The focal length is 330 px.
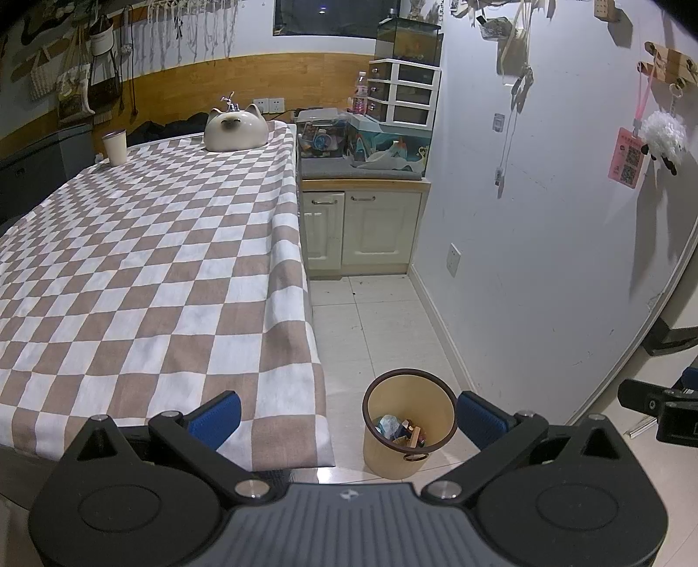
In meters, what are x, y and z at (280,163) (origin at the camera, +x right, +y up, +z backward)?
(-0.133, 0.302, -0.577)

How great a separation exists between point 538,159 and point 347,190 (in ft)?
2.651

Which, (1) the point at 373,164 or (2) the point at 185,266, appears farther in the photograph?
(1) the point at 373,164

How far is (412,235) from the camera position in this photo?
147.8cm

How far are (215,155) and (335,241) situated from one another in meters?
0.804

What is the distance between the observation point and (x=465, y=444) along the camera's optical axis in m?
0.957

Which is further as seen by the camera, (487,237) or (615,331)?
(487,237)

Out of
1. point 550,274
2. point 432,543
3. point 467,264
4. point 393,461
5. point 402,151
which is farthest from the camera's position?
point 402,151

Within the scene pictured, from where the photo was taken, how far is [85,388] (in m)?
0.184

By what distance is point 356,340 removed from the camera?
1285 mm

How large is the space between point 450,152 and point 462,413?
119.5 cm

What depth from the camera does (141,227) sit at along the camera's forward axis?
1.260 feet

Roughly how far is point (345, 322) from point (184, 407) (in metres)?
1.170

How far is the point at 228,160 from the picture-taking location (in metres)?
0.630

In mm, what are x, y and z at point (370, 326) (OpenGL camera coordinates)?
(89, -40, -1348)

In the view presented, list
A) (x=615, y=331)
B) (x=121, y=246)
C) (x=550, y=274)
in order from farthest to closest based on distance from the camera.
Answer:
1. (x=550, y=274)
2. (x=615, y=331)
3. (x=121, y=246)

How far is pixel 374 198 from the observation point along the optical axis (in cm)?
131.7

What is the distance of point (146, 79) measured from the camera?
3.717 feet

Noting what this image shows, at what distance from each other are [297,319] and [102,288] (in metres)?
0.232

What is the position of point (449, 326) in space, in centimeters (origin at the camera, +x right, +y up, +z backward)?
(39.6, -3.6, -122.9)

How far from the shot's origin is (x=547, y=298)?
0.673 metres

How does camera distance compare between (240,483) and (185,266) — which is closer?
(240,483)

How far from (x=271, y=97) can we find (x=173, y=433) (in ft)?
5.949
